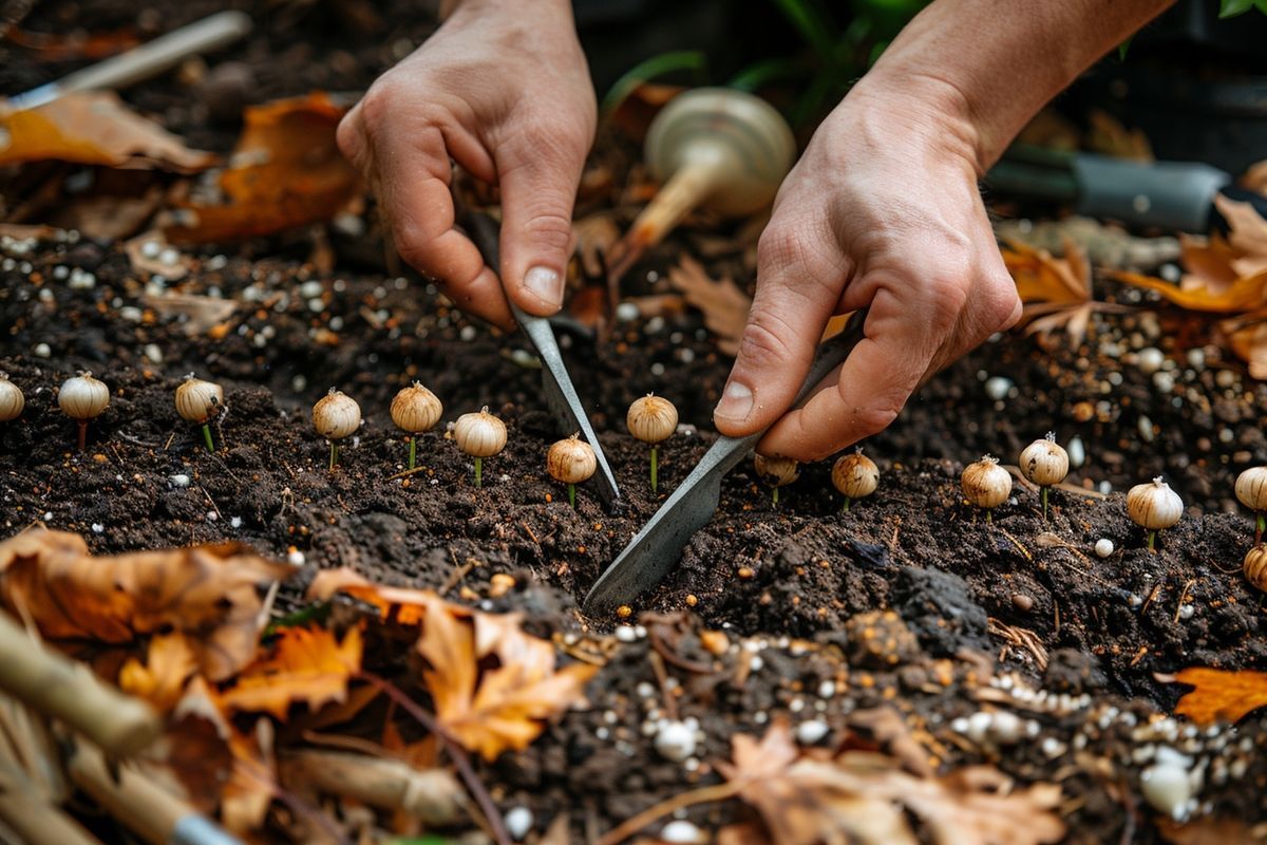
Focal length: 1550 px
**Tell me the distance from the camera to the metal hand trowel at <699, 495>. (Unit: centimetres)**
57.7

